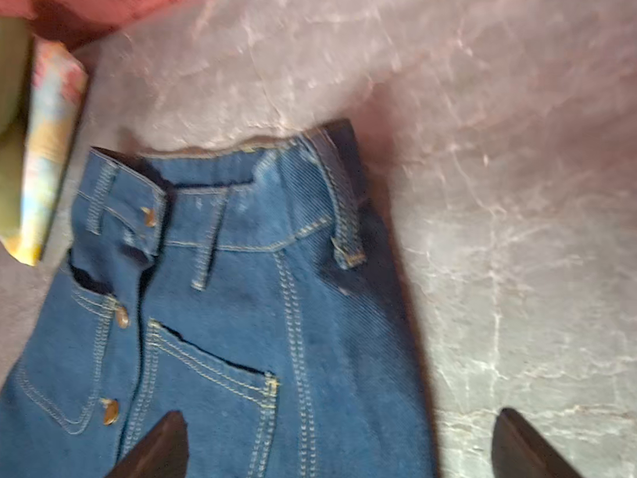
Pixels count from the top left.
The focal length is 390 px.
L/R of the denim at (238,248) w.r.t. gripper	left
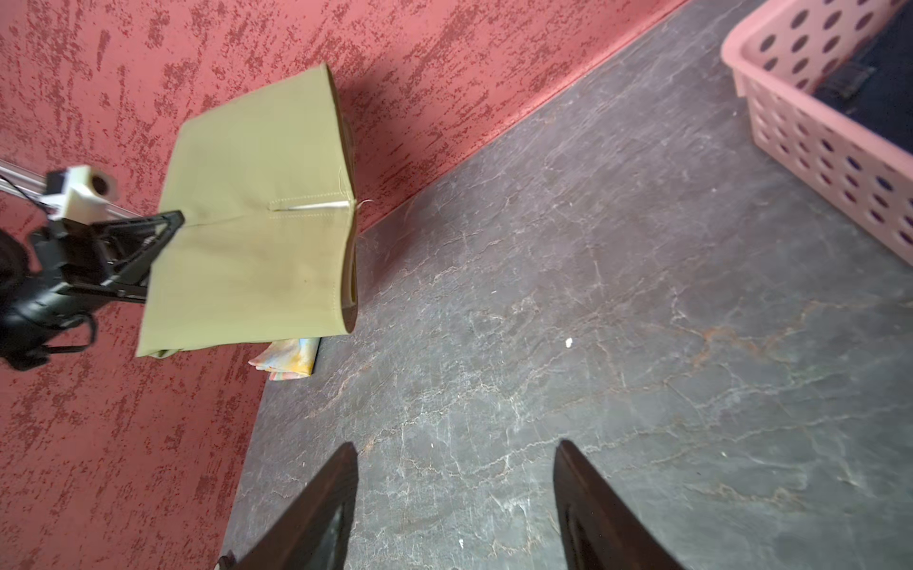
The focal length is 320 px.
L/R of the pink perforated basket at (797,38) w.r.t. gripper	right
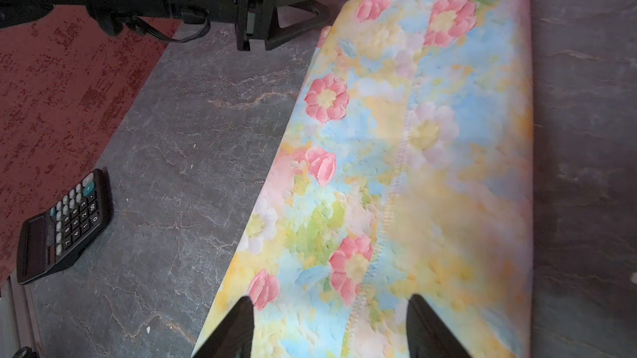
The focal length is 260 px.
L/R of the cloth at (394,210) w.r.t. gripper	right
